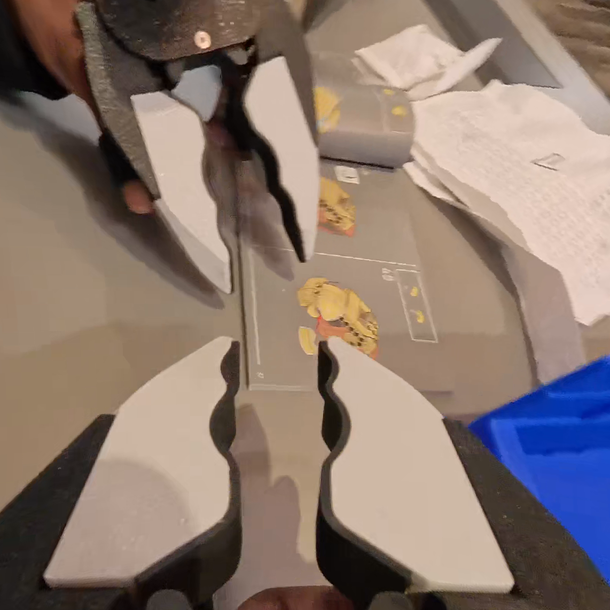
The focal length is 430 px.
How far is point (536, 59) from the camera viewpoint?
57.2 cm

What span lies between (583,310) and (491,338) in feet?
0.264

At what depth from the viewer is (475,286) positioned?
0.319m

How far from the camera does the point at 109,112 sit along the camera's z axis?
18.8 cm

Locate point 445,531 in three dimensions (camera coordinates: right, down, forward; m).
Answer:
(0.023, 0.038, 0.067)

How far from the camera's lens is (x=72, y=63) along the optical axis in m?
0.211

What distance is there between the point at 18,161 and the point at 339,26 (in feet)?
1.107

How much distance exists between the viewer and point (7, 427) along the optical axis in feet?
0.566

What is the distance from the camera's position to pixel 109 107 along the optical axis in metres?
0.188

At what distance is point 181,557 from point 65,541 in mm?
19

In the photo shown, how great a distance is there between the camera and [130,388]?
7.86 inches

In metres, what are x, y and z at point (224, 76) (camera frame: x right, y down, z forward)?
(-0.040, -0.107, 0.227)

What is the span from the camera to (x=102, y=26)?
0.609 feet

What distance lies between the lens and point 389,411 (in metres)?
0.095

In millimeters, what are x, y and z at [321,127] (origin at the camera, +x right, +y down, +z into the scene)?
(10, -114, 314)

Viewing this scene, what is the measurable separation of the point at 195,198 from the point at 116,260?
0.066 meters
